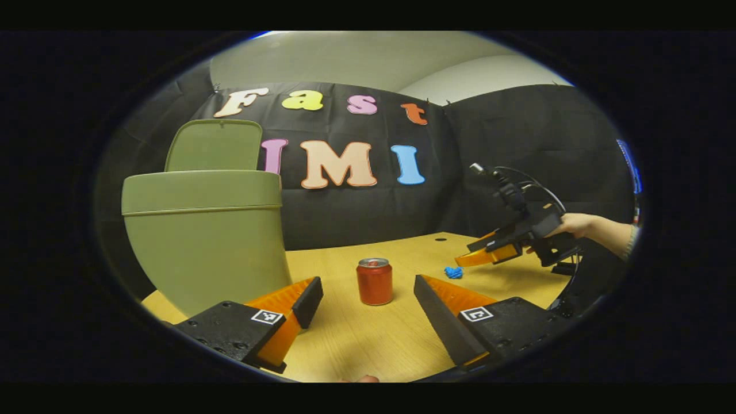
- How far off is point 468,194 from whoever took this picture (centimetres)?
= 92.3
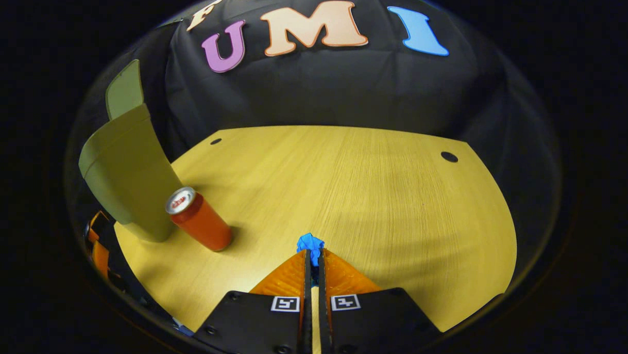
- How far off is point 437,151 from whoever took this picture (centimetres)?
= 41.5
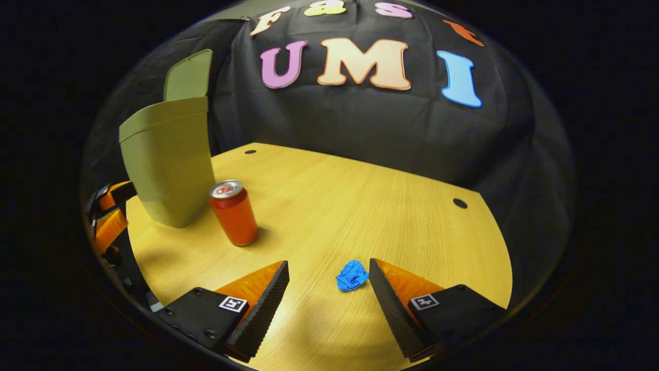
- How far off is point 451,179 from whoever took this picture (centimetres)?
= 52.6
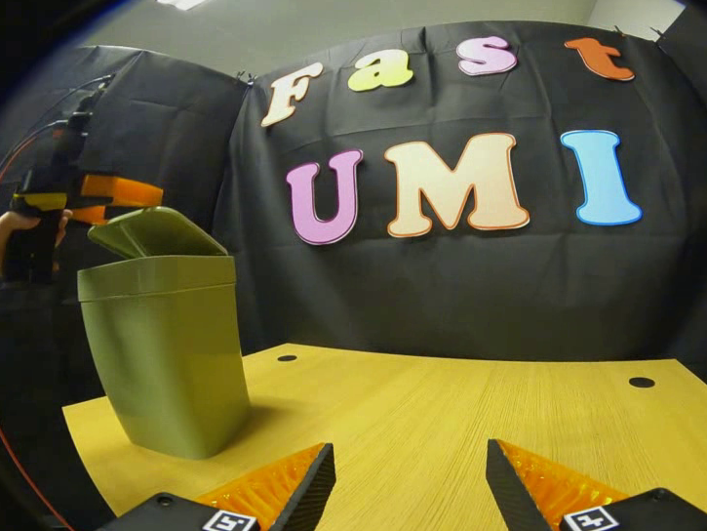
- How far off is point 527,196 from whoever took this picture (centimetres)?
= 64.3
